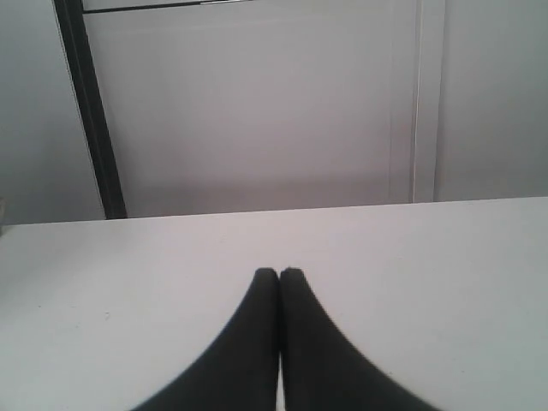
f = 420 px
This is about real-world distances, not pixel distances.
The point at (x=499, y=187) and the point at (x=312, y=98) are 50.0cm apart.
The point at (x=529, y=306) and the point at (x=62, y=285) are 57.5cm apart.
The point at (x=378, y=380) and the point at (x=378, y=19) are 96.1cm apart.
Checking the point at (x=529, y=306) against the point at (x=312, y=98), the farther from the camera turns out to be the point at (x=312, y=98).
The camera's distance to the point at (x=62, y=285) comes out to 57.8cm.
